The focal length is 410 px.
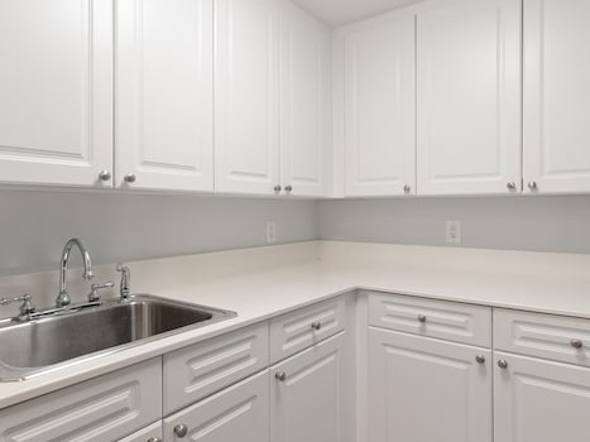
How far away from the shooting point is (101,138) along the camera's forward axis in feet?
4.08

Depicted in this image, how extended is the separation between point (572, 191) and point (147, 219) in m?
1.79

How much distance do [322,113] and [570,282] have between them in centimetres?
149

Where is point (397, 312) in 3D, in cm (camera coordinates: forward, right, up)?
(176, 44, -39)

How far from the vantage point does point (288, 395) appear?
1.47 m

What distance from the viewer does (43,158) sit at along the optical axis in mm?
1117

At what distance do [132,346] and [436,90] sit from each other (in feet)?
5.77

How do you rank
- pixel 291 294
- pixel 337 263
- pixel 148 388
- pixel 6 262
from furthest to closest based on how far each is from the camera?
pixel 337 263
pixel 291 294
pixel 6 262
pixel 148 388

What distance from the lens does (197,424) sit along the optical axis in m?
1.14

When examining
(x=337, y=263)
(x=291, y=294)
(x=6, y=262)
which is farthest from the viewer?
(x=337, y=263)

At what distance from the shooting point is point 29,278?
53.2 inches

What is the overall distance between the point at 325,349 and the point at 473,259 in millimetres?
1031

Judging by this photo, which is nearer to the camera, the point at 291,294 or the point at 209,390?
the point at 209,390

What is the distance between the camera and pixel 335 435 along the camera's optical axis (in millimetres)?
1743

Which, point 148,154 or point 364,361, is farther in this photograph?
point 364,361

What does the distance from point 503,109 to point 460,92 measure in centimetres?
21

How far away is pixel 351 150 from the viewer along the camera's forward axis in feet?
7.49

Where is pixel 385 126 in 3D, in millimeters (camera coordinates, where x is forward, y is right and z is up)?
(2159, 486, 504)

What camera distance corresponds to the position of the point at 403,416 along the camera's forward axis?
1758 millimetres

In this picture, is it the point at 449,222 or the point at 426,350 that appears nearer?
the point at 426,350

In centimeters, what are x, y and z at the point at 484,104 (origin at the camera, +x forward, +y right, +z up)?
(187, 88, 54)

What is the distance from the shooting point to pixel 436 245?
231 cm

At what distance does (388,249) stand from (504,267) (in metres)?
0.63
